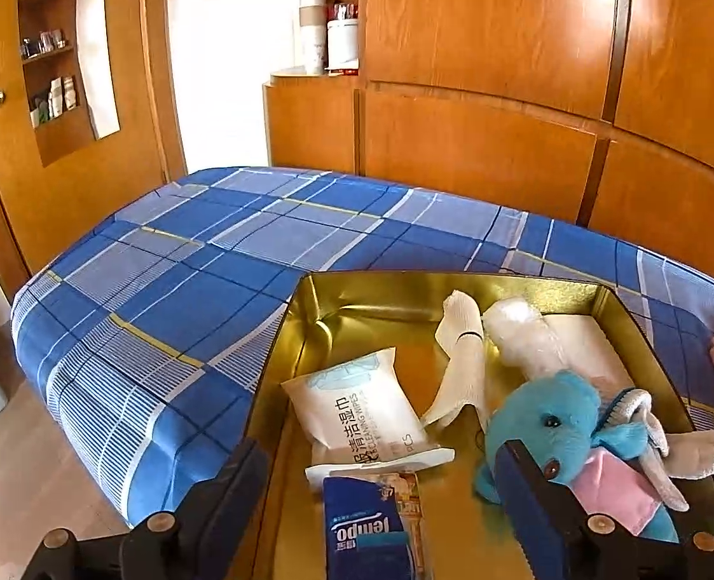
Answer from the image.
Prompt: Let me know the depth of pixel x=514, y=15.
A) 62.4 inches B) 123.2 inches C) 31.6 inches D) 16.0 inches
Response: D

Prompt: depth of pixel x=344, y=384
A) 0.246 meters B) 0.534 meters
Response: A

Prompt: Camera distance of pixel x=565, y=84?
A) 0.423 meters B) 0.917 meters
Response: A

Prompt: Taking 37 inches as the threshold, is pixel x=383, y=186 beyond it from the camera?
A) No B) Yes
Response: A

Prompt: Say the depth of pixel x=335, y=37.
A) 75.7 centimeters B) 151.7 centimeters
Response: A

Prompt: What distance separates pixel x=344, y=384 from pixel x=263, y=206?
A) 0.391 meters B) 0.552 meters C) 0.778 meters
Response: A

